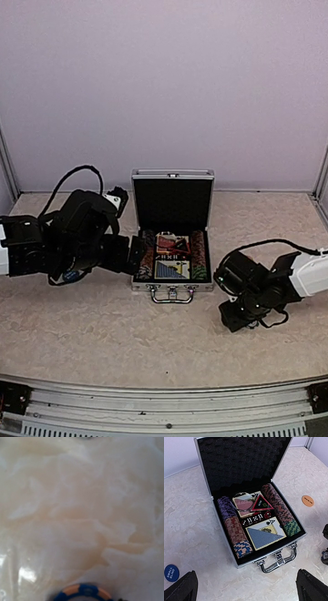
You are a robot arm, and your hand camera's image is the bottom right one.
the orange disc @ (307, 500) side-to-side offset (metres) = right: 0.224
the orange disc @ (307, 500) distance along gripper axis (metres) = 0.314
